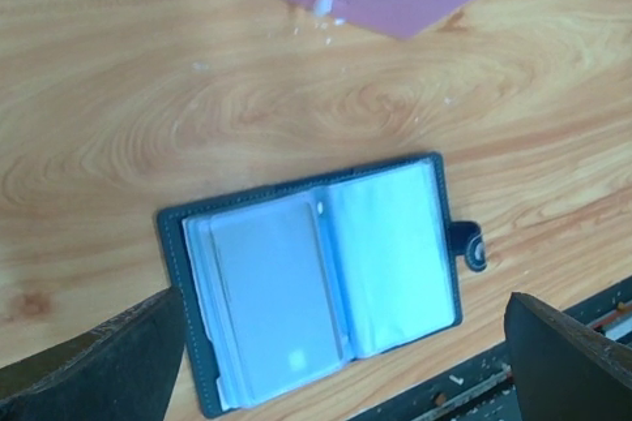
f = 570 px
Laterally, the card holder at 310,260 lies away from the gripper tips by 1.8 centimeters left.
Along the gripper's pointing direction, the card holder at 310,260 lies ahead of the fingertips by 8.7 centimeters.
